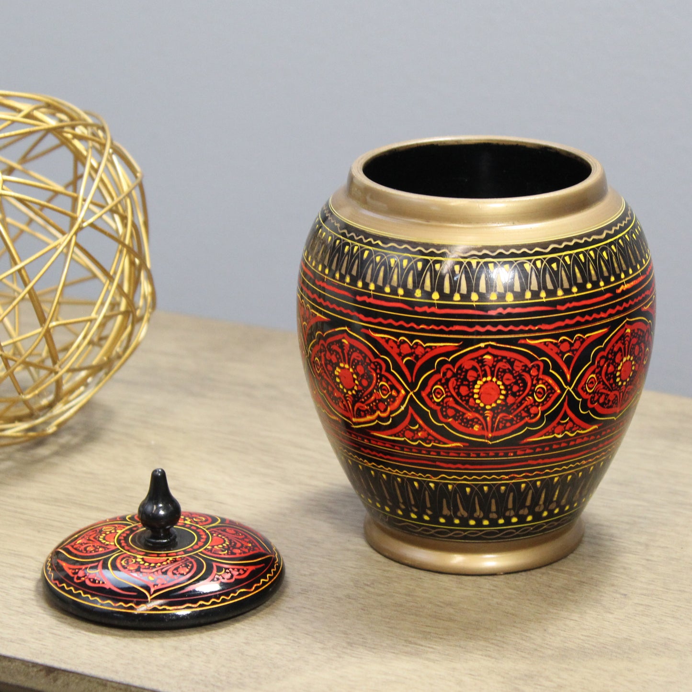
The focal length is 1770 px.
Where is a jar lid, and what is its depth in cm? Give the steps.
Pixel: (162, 566)
Endpoints: (43, 570), (282, 562)
Span in pixels = √((282 - 43)² + (570 - 562)²) = 239 px
Physical span ≈ 8.6 cm
Distance = focal length · physical span / span in pixels = 1770 · 8.6 / 239 = 63.7 cm
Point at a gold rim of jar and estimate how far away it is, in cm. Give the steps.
Pixel: (477, 211)
Endpoints: (330, 203), (623, 205)
Span in pixels = √((623 - 330)² + (205 - 203)²) = 293 px
Physical span ≈ 10.3 cm
Distance = focal length · physical span / span in pixels = 1770 · 10.3 / 293 = 62.2 cm
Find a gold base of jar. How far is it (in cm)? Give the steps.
Pixel: (472, 550)
Endpoints: (367, 539), (572, 550)
Span in pixels = √((572 - 367)² + (550 - 539)²) = 205 px
Physical span ≈ 7.8 cm
Distance = focal length · physical span / span in pixels = 1770 · 7.8 / 205 = 67.3 cm
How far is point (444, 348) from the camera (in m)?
0.609
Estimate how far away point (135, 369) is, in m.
0.864
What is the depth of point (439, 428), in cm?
62.3
